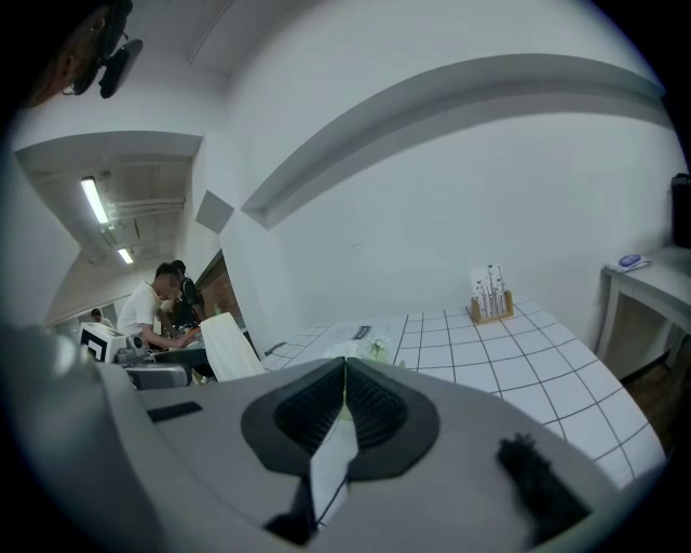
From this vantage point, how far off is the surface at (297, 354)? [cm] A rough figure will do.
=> 46 centimeters.
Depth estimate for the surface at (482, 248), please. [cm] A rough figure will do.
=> 45 centimeters.
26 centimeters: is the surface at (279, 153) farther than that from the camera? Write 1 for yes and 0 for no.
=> 1
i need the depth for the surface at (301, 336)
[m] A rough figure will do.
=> 0.61 meters.
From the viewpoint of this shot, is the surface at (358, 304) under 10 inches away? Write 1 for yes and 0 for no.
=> 0
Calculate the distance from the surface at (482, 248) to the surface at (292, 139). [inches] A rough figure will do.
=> 33 inches.
